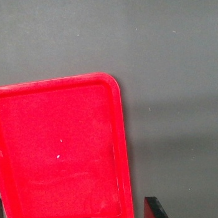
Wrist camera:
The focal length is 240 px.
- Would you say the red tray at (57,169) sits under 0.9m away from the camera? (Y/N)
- Y
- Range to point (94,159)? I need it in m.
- around 0.482m
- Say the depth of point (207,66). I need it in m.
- around 0.450m
